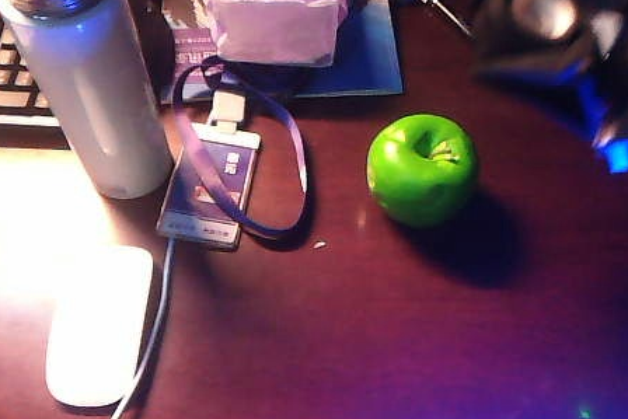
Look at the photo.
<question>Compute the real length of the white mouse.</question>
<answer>roughly 110 millimeters</answer>
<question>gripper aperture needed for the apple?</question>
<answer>roughly 79 millimeters</answer>
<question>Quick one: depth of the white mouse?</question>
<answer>roughly 439 millimeters</answer>
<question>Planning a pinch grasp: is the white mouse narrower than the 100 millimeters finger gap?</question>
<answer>yes</answer>
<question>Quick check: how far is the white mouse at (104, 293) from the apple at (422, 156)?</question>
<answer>roughly 240 millimeters</answer>
